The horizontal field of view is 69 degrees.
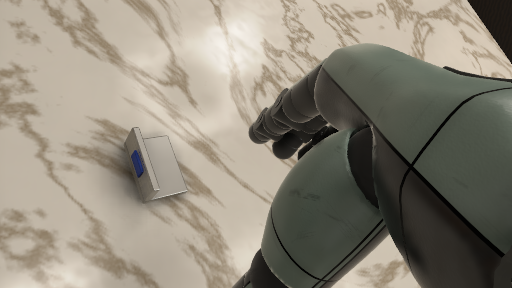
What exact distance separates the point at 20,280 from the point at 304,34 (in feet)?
1.829

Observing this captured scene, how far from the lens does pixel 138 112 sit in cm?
42.4

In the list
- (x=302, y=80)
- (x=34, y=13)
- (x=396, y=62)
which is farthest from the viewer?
(x=34, y=13)

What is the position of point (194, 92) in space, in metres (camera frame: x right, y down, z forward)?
(-0.079, -0.067, 0.479)

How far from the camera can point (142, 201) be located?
0.375m

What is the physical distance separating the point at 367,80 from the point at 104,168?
33.3cm

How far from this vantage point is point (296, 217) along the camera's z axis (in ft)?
0.310

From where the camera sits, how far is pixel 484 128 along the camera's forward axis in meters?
0.062

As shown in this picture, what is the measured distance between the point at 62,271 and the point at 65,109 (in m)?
0.162

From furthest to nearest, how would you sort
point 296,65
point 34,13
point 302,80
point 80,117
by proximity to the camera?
point 296,65
point 34,13
point 80,117
point 302,80

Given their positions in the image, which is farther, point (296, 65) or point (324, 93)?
point (296, 65)

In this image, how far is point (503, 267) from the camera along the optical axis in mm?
53

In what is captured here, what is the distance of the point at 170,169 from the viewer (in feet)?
1.320

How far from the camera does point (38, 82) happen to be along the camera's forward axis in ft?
1.249

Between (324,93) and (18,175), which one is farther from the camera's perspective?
(18,175)

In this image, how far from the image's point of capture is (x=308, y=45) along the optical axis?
66.2 centimetres

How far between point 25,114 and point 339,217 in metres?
0.367

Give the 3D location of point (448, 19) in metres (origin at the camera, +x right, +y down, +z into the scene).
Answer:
(0.570, -0.369, 1.099)

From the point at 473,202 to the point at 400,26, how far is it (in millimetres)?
948

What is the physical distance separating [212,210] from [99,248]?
0.123m

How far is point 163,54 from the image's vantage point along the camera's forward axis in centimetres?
48.2

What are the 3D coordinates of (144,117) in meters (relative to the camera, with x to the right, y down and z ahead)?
(-0.128, -0.030, 0.425)
